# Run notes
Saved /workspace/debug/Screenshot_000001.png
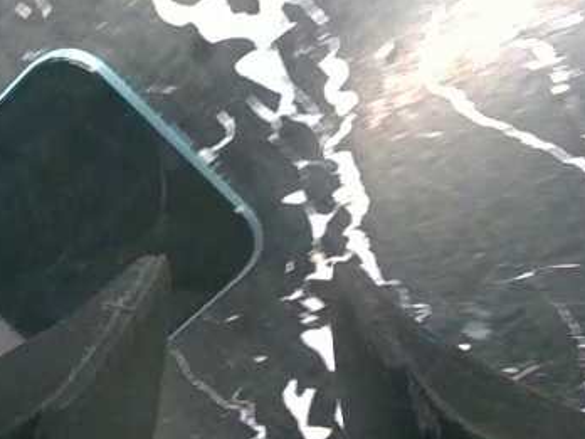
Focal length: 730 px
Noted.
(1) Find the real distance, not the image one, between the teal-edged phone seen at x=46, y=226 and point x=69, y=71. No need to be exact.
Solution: 4 cm.
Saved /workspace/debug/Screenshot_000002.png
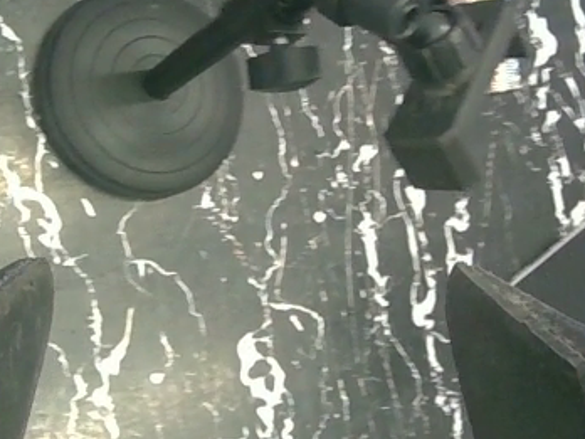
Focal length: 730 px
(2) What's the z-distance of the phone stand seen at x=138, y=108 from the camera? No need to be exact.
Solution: 36 cm.
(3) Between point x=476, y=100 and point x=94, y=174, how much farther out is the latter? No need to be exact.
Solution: 11 cm.
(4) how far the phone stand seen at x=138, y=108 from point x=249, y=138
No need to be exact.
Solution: 8 cm.
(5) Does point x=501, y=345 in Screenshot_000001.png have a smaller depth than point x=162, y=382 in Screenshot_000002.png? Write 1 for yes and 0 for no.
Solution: 1
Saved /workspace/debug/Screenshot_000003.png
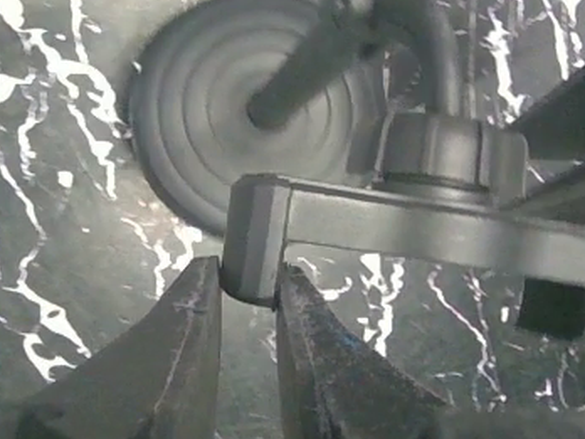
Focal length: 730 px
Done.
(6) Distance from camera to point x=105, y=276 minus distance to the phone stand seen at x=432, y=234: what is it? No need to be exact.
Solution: 22 cm.
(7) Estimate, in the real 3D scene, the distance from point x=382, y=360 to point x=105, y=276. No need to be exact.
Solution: 27 cm.
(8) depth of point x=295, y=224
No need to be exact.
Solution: 13 cm.
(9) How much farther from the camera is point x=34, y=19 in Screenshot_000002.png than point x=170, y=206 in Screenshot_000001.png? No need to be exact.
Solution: 18 cm.
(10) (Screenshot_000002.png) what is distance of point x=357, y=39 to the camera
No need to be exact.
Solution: 47 cm.
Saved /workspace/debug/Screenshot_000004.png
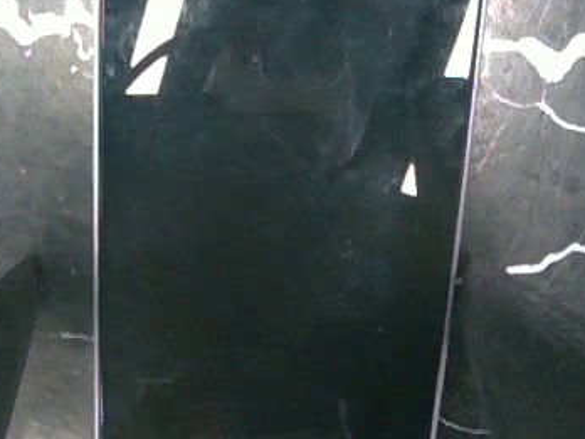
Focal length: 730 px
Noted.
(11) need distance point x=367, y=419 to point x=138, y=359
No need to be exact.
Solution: 5 cm.
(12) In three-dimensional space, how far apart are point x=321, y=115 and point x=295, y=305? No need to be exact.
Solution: 4 cm.
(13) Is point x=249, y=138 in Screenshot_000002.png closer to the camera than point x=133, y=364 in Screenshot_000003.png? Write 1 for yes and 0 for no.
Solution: 0
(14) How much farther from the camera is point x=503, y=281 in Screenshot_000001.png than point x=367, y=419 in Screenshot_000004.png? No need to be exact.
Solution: 3 cm.
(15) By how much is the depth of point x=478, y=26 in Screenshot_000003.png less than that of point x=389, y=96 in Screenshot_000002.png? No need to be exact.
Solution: 12 cm.
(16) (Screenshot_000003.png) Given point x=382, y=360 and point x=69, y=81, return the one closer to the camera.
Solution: Point x=382, y=360.
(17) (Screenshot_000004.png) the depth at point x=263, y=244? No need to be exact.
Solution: 15 cm.
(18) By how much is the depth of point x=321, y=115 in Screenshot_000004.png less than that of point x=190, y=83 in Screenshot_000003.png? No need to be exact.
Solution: 18 cm.
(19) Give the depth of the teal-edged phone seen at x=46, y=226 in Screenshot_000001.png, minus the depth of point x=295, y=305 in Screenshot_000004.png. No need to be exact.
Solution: 3 cm.
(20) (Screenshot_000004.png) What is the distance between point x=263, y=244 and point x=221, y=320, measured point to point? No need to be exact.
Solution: 2 cm.
